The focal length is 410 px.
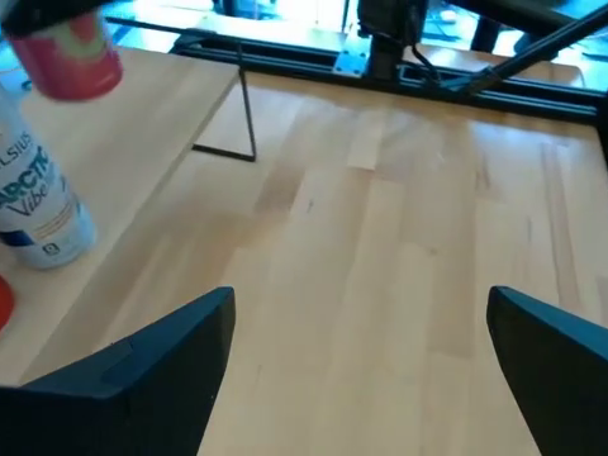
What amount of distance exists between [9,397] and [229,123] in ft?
2.085

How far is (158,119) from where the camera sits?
0.421 meters

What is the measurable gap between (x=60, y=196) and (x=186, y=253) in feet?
0.732

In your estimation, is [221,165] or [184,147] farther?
[221,165]

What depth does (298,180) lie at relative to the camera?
22.41 inches

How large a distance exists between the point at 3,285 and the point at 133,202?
0.111m

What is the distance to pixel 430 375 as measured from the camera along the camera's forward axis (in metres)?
0.403

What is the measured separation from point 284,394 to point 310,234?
0.637ft

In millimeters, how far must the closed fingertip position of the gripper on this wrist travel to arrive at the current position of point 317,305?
349

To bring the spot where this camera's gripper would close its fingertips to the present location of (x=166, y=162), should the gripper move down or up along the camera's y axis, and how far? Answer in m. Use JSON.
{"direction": "up", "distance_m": 0.080}

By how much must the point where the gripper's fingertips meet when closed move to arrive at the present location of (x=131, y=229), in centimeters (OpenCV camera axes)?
(-15.5, -1.9, 23.1)

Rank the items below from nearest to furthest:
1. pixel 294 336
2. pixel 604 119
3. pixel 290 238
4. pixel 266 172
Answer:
pixel 294 336 < pixel 290 238 < pixel 266 172 < pixel 604 119

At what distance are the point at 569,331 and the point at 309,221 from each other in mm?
453

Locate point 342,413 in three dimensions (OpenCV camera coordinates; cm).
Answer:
(3.7, 17.5, 38.3)

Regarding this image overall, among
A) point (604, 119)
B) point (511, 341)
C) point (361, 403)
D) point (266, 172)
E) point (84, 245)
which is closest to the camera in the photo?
point (511, 341)

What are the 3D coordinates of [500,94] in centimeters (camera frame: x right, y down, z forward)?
(32.6, -22.1, 66.6)

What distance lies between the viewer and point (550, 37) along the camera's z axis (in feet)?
1.870

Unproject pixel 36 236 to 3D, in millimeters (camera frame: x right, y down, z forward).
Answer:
(-179, 6, 278)

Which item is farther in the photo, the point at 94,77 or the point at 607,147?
the point at 607,147

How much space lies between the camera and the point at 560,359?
7.5cm

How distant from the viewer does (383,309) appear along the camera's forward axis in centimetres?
44.8

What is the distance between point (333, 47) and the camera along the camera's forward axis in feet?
2.511

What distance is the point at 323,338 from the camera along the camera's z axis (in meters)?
0.428

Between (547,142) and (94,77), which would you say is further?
(547,142)

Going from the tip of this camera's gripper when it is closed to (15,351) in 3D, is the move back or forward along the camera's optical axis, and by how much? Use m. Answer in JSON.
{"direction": "forward", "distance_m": 0.164}

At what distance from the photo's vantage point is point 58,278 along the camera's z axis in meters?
0.308
